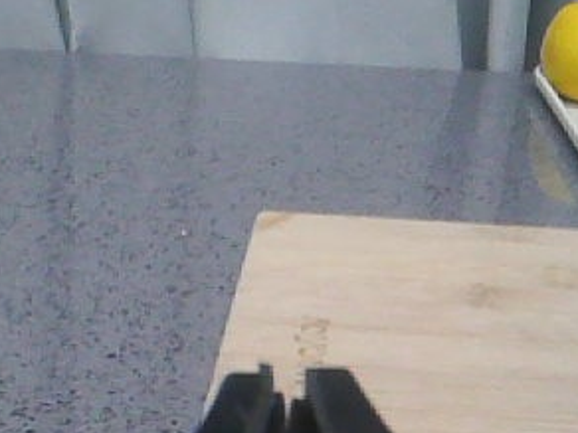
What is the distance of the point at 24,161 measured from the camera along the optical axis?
48.2cm

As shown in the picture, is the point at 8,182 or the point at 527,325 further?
the point at 8,182

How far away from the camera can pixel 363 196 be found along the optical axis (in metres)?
0.451

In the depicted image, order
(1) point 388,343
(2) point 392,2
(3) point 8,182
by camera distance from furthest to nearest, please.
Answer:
(2) point 392,2 > (3) point 8,182 > (1) point 388,343

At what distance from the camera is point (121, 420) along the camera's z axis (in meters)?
0.275

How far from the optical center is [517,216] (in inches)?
16.99

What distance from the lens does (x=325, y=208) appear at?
43.6cm

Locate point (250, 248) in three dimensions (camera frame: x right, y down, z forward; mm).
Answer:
(-14, 12, 363)

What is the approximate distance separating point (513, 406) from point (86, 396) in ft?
0.402

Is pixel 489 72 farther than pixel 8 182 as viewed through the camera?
Yes

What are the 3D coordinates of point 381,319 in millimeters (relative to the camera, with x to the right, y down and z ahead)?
(30, 33, 312)

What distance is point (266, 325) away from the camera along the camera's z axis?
30.9 cm

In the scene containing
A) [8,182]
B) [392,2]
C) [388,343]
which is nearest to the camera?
[388,343]

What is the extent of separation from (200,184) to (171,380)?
0.176 m

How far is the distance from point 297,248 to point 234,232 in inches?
1.98

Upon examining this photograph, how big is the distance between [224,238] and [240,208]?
0.115 ft

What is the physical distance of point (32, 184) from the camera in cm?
44.9

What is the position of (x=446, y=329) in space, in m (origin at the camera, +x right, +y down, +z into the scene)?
(0.050, 0.036, 0.307)

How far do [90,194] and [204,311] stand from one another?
0.128 m

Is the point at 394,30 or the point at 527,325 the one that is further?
the point at 394,30

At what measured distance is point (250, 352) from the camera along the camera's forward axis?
11.51 inches

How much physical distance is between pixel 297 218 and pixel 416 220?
2.54 inches

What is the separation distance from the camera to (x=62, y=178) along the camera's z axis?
45.9 cm
